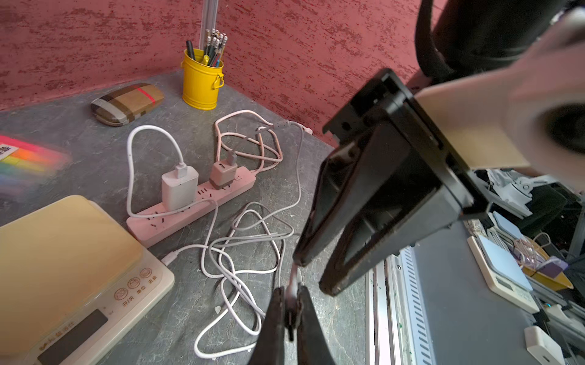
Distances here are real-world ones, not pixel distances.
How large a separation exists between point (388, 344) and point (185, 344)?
314 millimetres

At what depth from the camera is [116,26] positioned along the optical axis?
468 millimetres

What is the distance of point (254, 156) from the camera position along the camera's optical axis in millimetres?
515

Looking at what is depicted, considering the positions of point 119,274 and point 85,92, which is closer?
point 119,274

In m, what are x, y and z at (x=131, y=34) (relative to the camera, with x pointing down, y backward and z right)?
(-0.341, -0.507, -0.393)

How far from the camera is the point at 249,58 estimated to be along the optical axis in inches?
29.89

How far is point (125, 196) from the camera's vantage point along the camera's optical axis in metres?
0.336

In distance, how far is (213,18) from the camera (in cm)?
71.5

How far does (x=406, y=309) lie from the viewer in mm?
403

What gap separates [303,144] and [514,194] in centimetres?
120.0

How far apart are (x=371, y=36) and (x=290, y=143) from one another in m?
0.389

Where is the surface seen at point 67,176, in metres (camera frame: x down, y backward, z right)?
(-0.007, -0.321, -0.350)

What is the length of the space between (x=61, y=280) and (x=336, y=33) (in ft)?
2.572

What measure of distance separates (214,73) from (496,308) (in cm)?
90.4

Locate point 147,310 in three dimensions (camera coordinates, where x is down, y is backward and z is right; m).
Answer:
(0.147, -0.249, -0.173)

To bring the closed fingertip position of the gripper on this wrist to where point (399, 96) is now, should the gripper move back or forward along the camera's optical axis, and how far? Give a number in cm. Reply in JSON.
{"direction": "forward", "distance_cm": 1.8}

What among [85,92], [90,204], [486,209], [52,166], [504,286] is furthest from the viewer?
[504,286]

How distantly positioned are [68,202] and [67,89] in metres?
0.336

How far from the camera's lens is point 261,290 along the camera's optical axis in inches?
12.72

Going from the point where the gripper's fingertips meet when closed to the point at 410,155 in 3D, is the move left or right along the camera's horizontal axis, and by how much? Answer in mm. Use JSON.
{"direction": "right", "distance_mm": 66}

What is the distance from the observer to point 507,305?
53.3cm

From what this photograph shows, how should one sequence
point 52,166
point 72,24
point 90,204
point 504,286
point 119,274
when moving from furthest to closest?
point 504,286, point 72,24, point 52,166, point 90,204, point 119,274

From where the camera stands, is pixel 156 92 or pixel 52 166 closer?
pixel 52 166

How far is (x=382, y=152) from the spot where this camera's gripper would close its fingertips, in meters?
0.081

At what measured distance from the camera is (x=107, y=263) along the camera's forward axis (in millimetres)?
241

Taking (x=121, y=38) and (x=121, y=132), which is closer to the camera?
(x=121, y=132)

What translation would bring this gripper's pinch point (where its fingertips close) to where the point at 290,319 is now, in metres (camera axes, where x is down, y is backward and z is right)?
(0.002, 0.012, 0.000)
